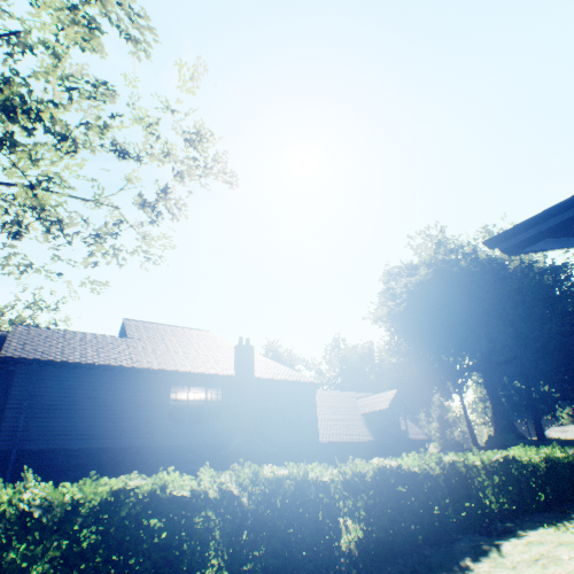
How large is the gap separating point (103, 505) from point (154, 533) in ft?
3.67

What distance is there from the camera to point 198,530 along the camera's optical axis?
7.72m

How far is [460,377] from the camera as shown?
5438 centimetres

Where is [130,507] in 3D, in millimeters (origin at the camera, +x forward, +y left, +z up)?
(7250, 3057, -4355)

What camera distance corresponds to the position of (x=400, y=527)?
10.5m

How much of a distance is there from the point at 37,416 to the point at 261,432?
10.2m

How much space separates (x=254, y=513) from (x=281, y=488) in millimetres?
1095

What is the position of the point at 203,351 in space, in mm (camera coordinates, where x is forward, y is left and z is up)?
(22033, 4912, -3931)

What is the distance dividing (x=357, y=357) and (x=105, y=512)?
2776 inches

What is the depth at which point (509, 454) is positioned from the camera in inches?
576

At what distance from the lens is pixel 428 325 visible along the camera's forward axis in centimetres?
4952

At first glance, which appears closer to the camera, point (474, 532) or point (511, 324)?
point (474, 532)

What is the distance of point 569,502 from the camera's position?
15.9 meters

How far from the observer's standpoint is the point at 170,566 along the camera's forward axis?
7.10 metres

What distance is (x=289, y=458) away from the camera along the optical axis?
2015 centimetres

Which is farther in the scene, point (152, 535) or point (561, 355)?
point (561, 355)

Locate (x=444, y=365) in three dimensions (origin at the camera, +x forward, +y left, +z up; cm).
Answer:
(5058, -2227, -1119)

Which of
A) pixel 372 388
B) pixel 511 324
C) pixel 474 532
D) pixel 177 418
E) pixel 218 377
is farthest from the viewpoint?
pixel 372 388

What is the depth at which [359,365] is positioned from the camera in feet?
240

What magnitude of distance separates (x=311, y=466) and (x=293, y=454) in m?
11.3

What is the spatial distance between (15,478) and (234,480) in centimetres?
1020

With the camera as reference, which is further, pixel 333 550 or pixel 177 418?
pixel 177 418

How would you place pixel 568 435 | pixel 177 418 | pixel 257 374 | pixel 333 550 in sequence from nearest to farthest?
pixel 333 550 → pixel 257 374 → pixel 177 418 → pixel 568 435
